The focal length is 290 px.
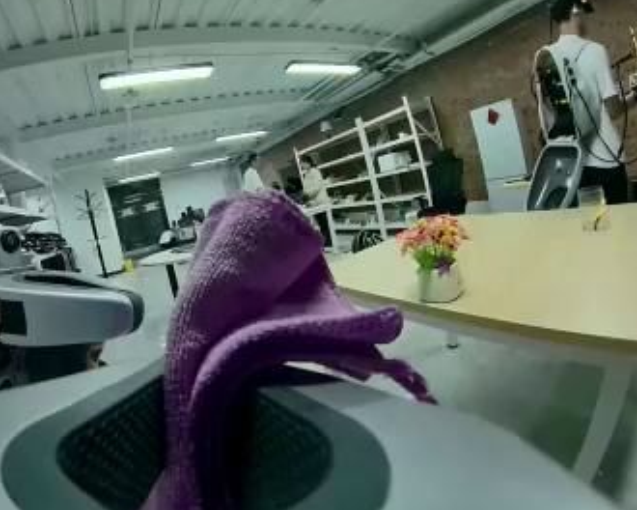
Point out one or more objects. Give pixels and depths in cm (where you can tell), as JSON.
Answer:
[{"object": "cloth", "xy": [248, 308]}, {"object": "flower pot", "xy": [437, 281], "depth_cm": 75.0}]

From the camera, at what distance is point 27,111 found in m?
2.166

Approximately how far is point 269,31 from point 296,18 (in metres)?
0.344

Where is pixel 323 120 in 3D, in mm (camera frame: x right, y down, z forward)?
(213, -2637, 5646)

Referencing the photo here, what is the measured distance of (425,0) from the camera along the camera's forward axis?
296.4 centimetres

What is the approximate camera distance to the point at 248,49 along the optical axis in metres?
2.886

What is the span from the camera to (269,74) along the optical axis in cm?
400.2

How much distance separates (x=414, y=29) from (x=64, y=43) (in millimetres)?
4492

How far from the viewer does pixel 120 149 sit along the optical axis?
4.338 m

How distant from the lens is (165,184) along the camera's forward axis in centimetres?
503.9

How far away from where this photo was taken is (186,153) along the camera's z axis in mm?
5170

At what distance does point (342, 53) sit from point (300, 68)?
1164mm

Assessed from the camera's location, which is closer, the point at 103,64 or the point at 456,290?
the point at 456,290

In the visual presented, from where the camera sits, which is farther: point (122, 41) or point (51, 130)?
point (51, 130)

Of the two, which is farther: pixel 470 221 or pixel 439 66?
pixel 439 66

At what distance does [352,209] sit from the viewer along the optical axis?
234.41 inches

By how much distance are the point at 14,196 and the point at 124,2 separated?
284.0 cm

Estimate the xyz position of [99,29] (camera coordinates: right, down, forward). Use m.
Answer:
(-1.740, -1.992, 1.588)
